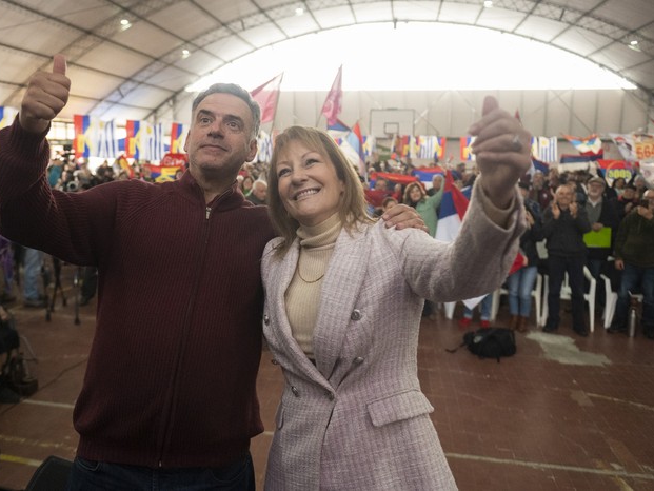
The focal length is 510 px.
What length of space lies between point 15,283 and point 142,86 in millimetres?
22232

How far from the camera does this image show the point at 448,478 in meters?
1.52

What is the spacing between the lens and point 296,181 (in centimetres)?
172

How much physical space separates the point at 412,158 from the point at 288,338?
74.6 ft

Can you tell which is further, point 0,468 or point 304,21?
point 304,21

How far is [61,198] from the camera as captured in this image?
1657mm

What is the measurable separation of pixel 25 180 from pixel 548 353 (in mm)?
6276

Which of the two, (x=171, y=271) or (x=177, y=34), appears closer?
(x=171, y=271)

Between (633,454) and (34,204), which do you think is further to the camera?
(633,454)

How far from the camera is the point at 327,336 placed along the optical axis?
4.84 ft

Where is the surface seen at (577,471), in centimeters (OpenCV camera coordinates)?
(183, 165, 372)

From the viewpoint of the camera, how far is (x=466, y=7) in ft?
85.1

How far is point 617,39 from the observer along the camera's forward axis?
76.8 ft

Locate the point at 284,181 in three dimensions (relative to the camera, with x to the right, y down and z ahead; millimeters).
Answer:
(-146, -221, 1759)

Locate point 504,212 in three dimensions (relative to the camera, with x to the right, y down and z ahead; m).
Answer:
(0.41, -0.08, 1.17)

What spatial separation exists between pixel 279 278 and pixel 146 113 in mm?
33865

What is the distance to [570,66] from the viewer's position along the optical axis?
2916 cm

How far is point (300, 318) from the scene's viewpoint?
5.23ft

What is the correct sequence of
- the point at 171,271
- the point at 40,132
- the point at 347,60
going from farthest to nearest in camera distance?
the point at 347,60 > the point at 171,271 > the point at 40,132

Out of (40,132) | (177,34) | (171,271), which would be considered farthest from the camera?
(177,34)

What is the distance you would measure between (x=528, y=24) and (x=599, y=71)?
19.7 feet

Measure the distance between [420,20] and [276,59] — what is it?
28.7 feet

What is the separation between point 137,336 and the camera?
1621mm
